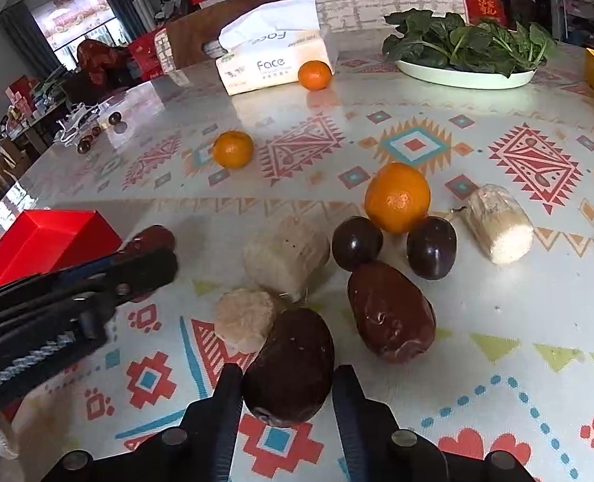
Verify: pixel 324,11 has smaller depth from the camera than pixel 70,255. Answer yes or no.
No

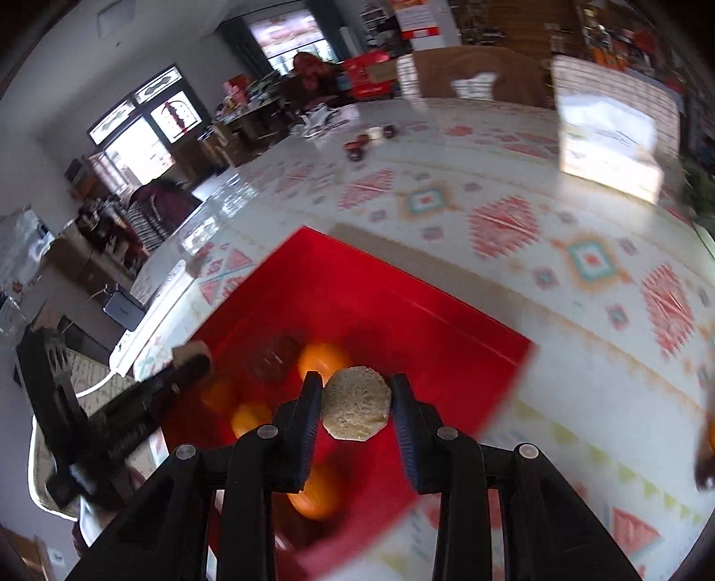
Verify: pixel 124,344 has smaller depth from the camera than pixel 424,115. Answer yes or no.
Yes

